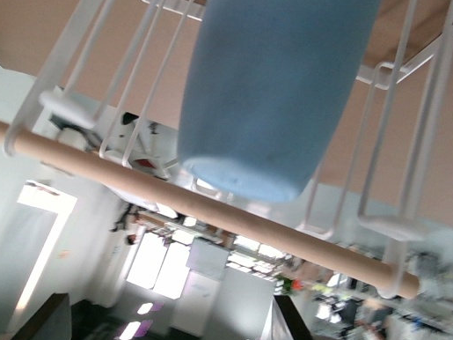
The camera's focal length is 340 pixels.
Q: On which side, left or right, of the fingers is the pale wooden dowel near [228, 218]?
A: Right.
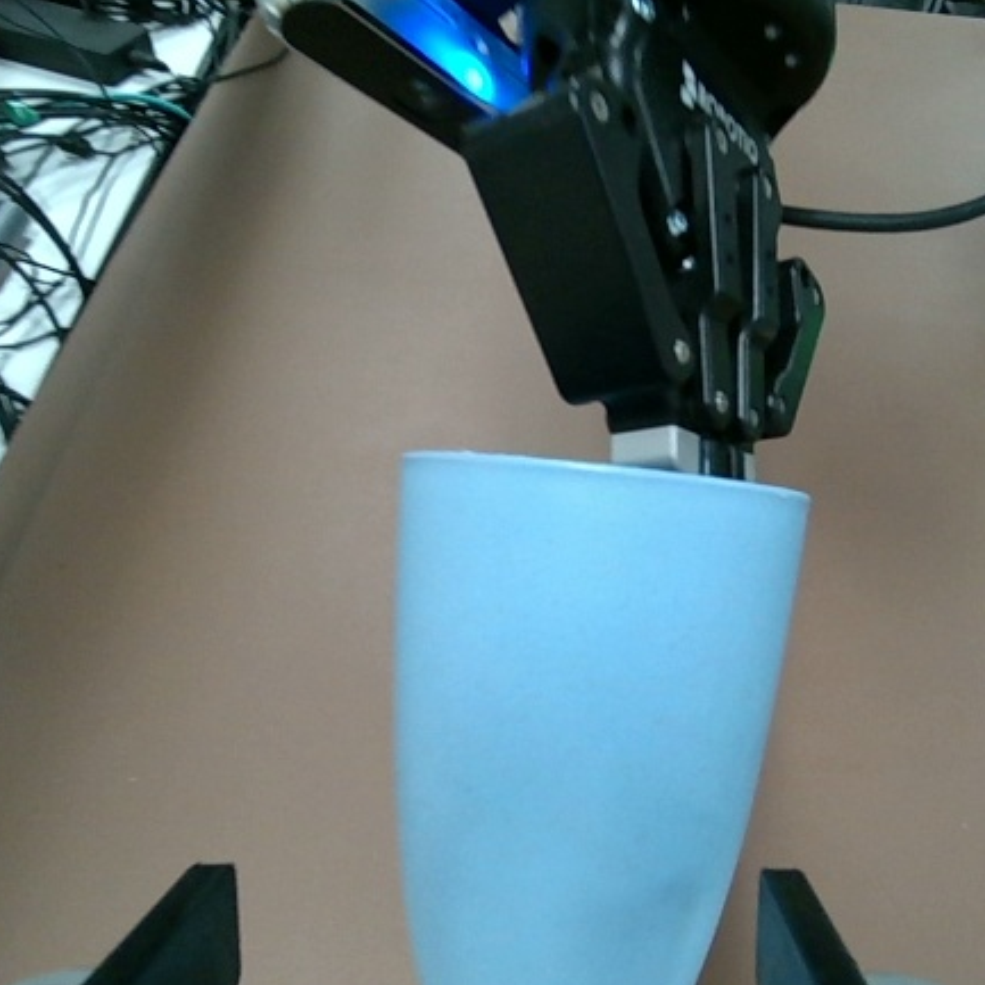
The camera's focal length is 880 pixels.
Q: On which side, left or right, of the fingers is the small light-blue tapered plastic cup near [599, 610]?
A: Right.
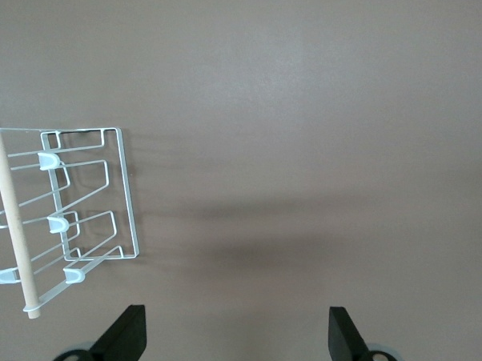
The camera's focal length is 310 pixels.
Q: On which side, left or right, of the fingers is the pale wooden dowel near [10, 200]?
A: Left.
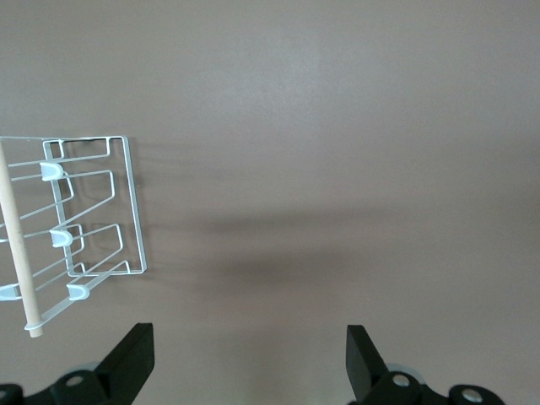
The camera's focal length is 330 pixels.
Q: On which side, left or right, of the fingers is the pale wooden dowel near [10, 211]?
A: Left.
